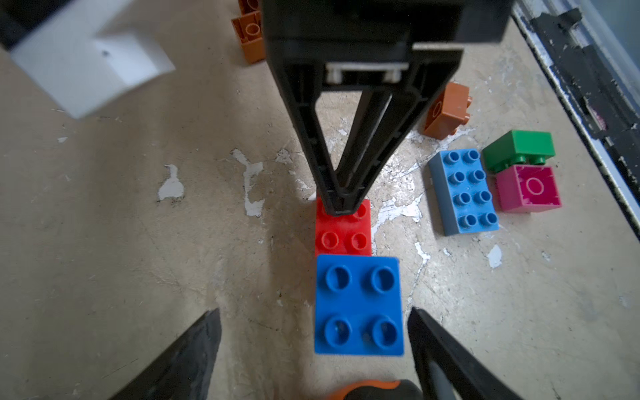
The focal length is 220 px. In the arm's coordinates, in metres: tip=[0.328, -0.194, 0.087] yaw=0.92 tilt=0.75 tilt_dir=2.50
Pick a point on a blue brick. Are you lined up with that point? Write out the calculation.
Blue brick: pixel (358, 302)
Spot straight below the gripper: (317, 323)
Gap right in the image ≈ 0.016 m
Gap up in the image ≈ 0.009 m
Image right, in the arm's axes = (cos(yaw), sin(yaw)) = (cos(0.92), sin(0.92)) = (0.606, 0.796)
Image up, in the arm's axes = (-sin(yaw), cos(yaw)) = (-0.796, 0.606)
Move = gap right · image right + gap up · image up = 0.016 · (0.606, 0.796) + 0.009 · (-0.796, 0.606) = (0.003, 0.018) m
Target = tip + move = (0.328, -0.194) + (0.003, 0.018) = (0.331, -0.176) m
Length of the move = √(0.003² + 0.018²) = 0.018 m
Lined up (within 0.02 m)? 0.018 < 0.02, so yes
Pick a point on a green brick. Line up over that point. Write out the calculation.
Green brick: pixel (521, 146)
Spot straight below the gripper: (317, 323)
Gap right in the image ≈ 0.158 m
Gap up in the image ≈ 0.104 m
Image right, in the arm's axes = (cos(yaw), sin(yaw)) = (cos(0.92), sin(0.92)) = (0.606, 0.796)
Image up, in the arm's axes = (-sin(yaw), cos(yaw)) = (-0.796, 0.606)
Move = gap right · image right + gap up · image up = 0.158 · (0.606, 0.796) + 0.104 · (-0.796, 0.606) = (0.013, 0.189) m
Target = tip + move = (0.328, -0.194) + (0.013, 0.189) = (0.341, -0.005) m
Length of the move = √(0.013² + 0.189²) = 0.189 m
Lined up already (within 0.02 m)? 0.189 ≥ 0.02, so no
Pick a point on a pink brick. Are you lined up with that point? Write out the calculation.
Pink brick: pixel (527, 189)
Spot straight below the gripper: (317, 323)
Gap right in the image ≈ 0.163 m
Gap up in the image ≈ 0.074 m
Image right, in the arm's axes = (cos(yaw), sin(yaw)) = (cos(0.92), sin(0.92)) = (0.606, 0.796)
Image up, in the arm's axes = (-sin(yaw), cos(yaw)) = (-0.796, 0.606)
Move = gap right · image right + gap up · image up = 0.163 · (0.606, 0.796) + 0.074 · (-0.796, 0.606) = (0.040, 0.175) m
Target = tip + move = (0.328, -0.194) + (0.040, 0.175) = (0.368, -0.019) m
Length of the move = √(0.040² + 0.175²) = 0.180 m
Lined up (within 0.02 m)? 0.180 ≥ 0.02, so no
